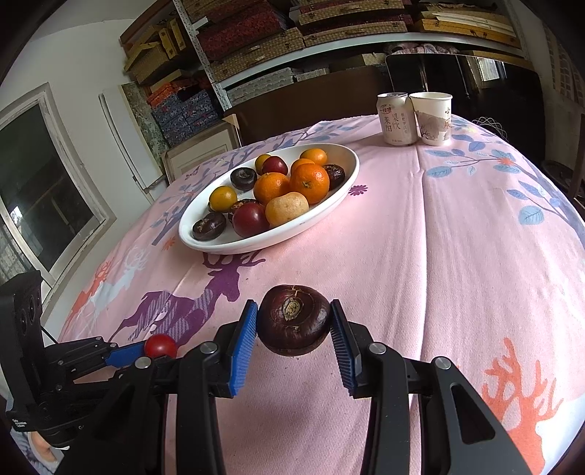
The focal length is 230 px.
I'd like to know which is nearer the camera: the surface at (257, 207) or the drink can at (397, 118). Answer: the surface at (257, 207)
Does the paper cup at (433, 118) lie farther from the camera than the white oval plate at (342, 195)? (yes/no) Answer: yes
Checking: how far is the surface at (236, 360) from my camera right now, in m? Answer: approximately 0.074 m
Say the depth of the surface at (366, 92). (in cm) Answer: approximately 86.3 cm
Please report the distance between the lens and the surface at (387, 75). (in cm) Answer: approximately 76.8 cm
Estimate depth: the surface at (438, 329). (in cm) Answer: approximately 11.4 cm
